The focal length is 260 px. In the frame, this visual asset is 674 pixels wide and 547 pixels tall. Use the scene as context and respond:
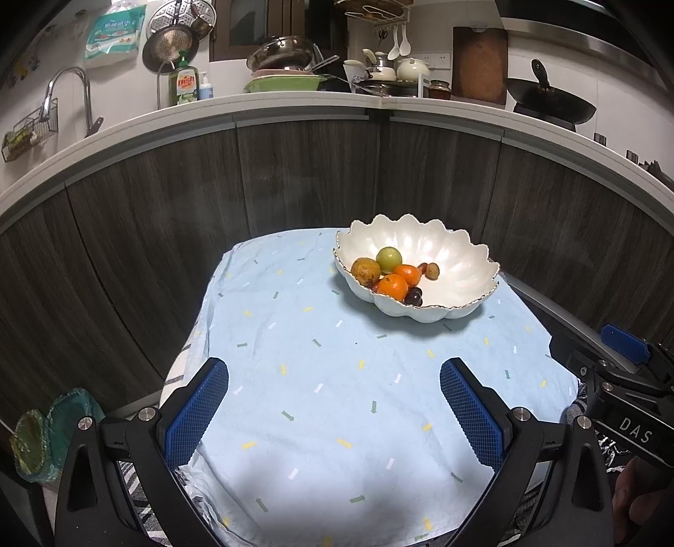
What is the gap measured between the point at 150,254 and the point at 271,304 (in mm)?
335

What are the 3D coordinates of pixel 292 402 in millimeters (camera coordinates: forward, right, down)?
(268, -46, 131)

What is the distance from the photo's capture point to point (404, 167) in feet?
2.238

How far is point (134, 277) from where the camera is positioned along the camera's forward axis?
46.2 centimetres

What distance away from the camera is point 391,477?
19.4 cm

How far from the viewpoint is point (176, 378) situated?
10.96 inches

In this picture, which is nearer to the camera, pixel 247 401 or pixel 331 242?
pixel 247 401

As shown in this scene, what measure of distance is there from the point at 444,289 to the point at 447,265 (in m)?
0.073

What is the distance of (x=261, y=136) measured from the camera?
0.500 metres

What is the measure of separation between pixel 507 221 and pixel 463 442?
1.658 feet

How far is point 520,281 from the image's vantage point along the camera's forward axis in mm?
523

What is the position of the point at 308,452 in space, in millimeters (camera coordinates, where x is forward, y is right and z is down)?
(219, -25, 166)

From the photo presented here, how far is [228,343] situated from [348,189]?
58.1cm

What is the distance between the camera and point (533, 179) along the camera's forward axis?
0.400 meters

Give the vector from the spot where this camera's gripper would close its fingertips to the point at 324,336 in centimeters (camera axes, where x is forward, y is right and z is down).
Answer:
(22.0, -1.3, 3.5)

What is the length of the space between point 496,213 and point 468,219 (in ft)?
0.276

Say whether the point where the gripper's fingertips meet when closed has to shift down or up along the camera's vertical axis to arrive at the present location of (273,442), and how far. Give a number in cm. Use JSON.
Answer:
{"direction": "down", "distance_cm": 12.6}

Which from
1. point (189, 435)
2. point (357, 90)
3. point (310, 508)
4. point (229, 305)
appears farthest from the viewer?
point (357, 90)

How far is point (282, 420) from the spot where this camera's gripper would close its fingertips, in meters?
0.170

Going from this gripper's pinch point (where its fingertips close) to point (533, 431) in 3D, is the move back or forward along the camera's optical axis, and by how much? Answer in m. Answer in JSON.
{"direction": "back", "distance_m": 0.077}

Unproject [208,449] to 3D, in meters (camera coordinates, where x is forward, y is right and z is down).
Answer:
(0.209, -0.132, 0.172)

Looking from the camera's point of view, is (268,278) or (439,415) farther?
(268,278)

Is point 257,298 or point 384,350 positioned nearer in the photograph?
point 384,350

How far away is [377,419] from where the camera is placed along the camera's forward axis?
24.9 cm

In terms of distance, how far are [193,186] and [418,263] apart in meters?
0.494

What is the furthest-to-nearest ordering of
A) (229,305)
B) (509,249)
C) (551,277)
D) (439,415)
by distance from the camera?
(509,249) > (551,277) > (229,305) > (439,415)

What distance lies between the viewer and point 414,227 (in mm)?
511
